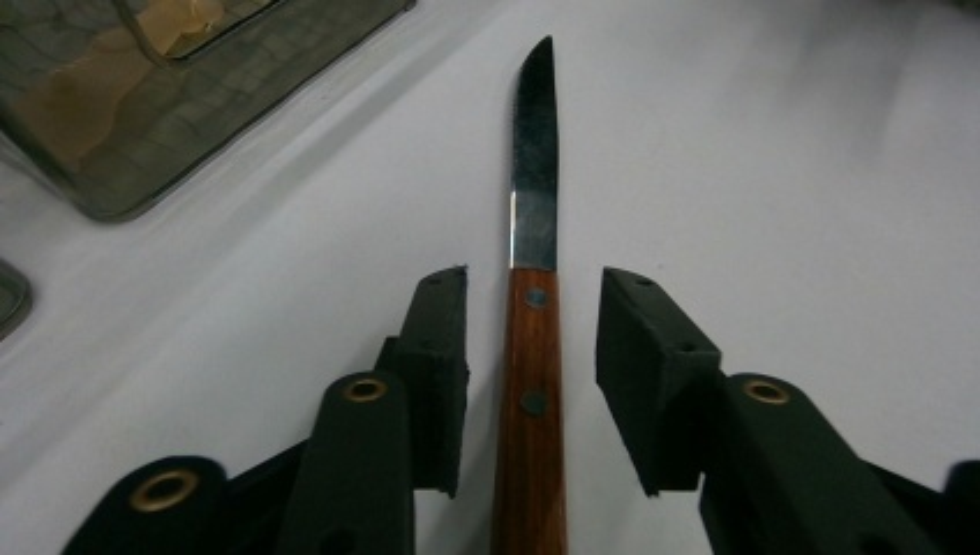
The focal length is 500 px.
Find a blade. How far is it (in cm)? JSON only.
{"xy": [535, 119], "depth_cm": 17.0}
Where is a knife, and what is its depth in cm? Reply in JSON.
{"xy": [528, 489], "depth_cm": 10.5}
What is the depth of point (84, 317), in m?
0.127
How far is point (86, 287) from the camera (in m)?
0.131
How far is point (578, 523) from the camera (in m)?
0.112
